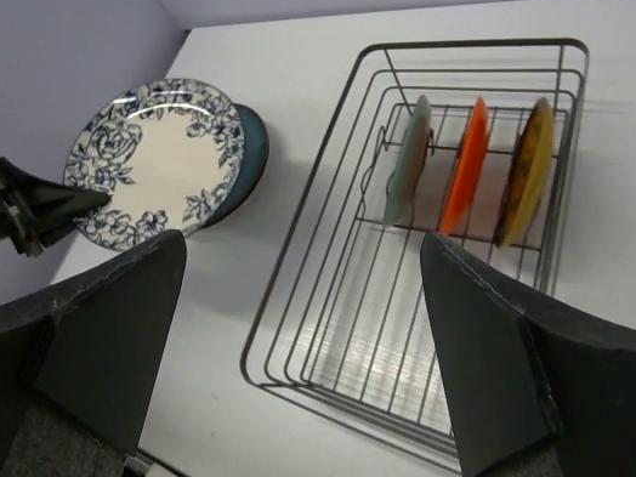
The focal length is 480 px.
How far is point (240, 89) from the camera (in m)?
0.809
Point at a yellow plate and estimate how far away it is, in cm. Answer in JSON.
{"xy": [522, 209], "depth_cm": 40.7}
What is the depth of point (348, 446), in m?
0.471
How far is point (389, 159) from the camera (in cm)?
61.7
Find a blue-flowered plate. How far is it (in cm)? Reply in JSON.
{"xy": [160, 148], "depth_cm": 56.8}
